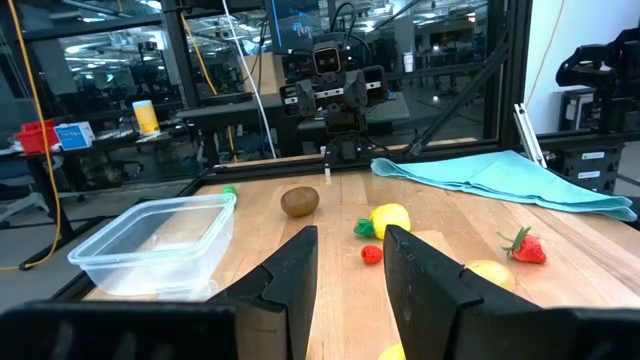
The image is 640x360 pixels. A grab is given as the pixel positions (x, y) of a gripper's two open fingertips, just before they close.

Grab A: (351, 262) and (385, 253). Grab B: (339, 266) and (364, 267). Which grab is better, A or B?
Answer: A

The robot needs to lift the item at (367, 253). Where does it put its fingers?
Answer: [[353, 260], [384, 258]]

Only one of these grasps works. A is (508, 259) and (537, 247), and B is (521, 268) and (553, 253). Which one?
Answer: A

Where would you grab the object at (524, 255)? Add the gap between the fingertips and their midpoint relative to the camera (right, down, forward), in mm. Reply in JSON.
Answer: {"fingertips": [[499, 257], [553, 251]], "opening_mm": 61, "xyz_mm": [232, 81, 366]}

